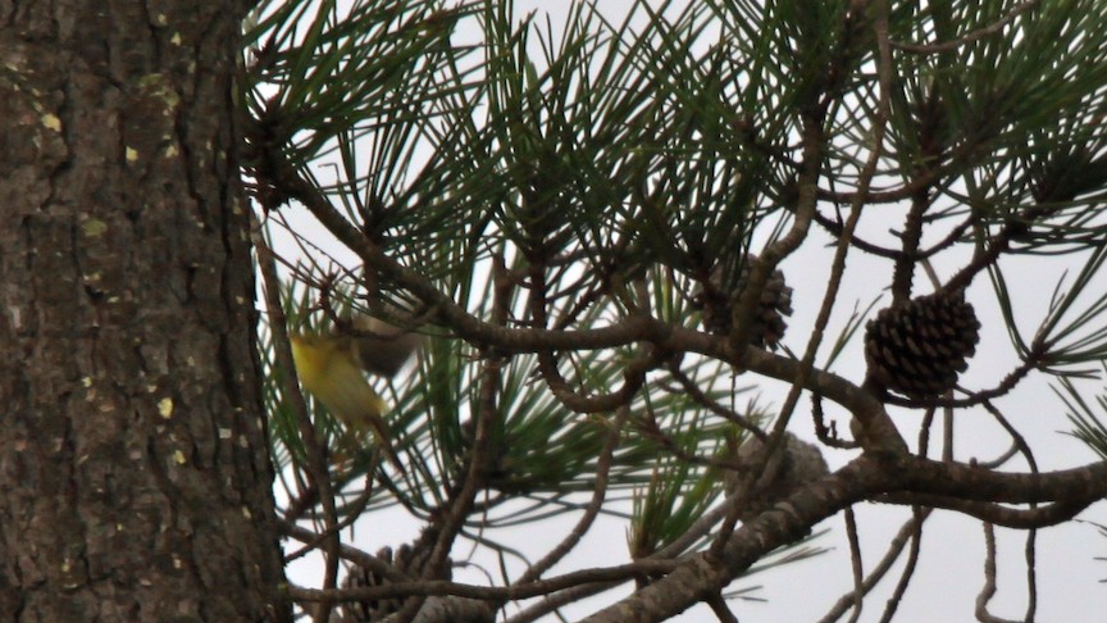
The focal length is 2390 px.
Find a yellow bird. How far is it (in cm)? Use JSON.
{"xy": [347, 368], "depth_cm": 135.2}
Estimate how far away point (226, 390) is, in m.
0.969
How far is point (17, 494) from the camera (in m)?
0.938
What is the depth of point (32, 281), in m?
0.951
